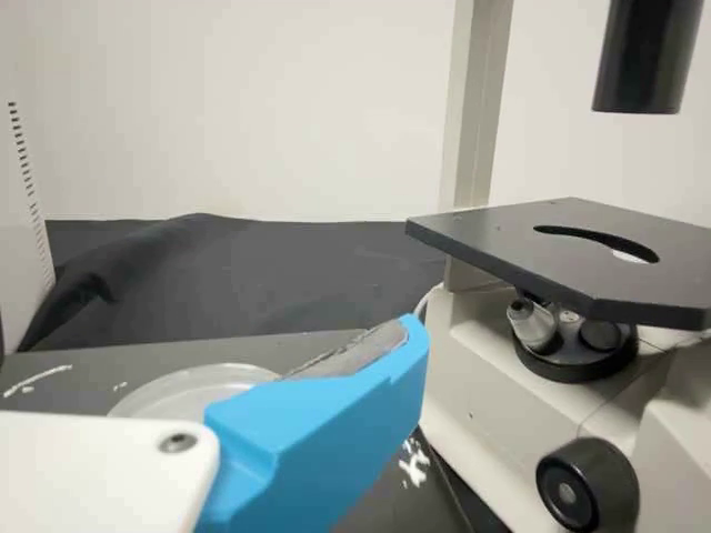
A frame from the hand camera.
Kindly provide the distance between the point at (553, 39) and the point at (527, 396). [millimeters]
840
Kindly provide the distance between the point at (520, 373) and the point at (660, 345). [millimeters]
86
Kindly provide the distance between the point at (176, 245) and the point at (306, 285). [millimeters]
278
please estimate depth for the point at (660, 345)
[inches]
12.1
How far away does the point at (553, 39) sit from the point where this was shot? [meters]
0.925
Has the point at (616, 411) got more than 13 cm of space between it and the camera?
yes
